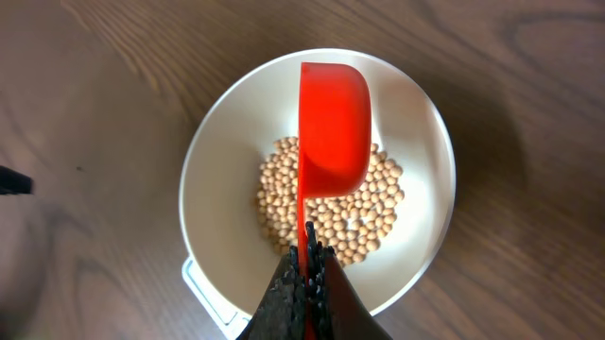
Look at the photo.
Between the beans at 364,217 and the red scoop at 333,127, how far is it in cm? Digits only.
12.8
Of the red scoop at 333,127 and point 415,277, which one is farther from the camera?
point 415,277
From this vantage point, how far off is the bowl at 217,179 in cm? Digits only.
22.6
Between point 166,223 and point 415,277, how far is it in cm? Digits only.
27.1
Tell me the distance from the camera to the beans at 364,217. Give it in cm. Digits only.
21.9
Are the camera and point 406,129 more than 8 cm apart?
Yes.
Say the depth of point 173,263. Give it in cm. Digits only.
31.2
